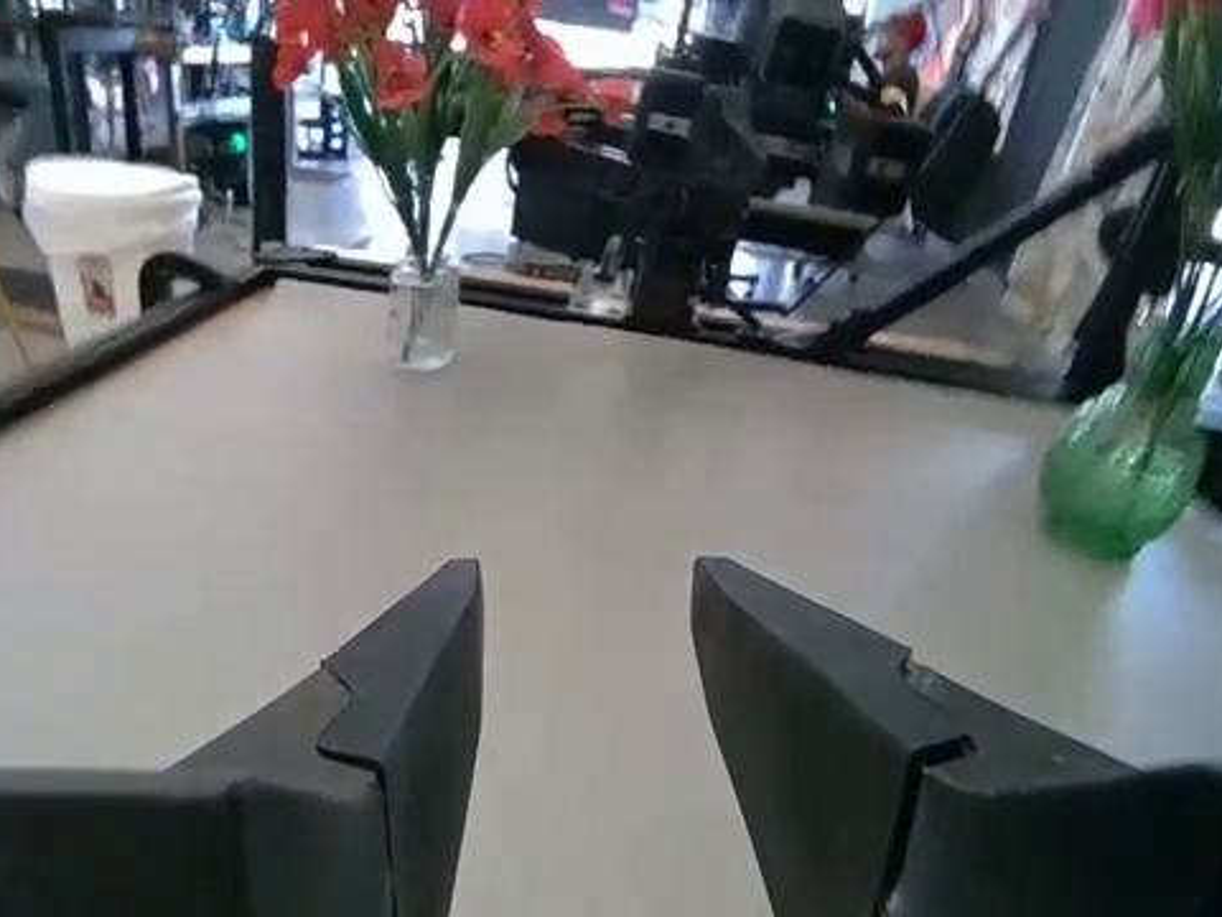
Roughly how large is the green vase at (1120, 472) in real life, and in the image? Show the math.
Real size: about 12.3 cm
Edges: (1106, 559), (1142, 345)
Apparent size = sqrt((1142 - 1106)^2 + (559 - 345)^2) = 217 px
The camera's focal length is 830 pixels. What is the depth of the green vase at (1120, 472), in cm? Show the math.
Depth = focal length * real size / apparent size = 830 * 12.3 / 217 = 47.0 cm
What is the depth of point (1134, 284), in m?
0.646
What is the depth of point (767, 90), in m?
0.536
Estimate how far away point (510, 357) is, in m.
0.647
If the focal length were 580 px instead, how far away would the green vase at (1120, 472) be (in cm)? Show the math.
Depth = focal length * real size / apparent size = 580 * 12.3 / 217 = 32.9 cm
